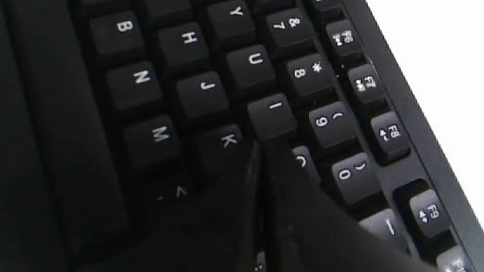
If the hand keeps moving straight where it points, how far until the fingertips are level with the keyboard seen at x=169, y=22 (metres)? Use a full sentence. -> Along the tool axis, the keyboard seen at x=169, y=22 sits beyond the tool tip by 0.044 metres.
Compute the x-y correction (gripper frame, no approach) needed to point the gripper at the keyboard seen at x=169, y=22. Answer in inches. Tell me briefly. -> It's 1.2 inches left and 1.5 inches up.
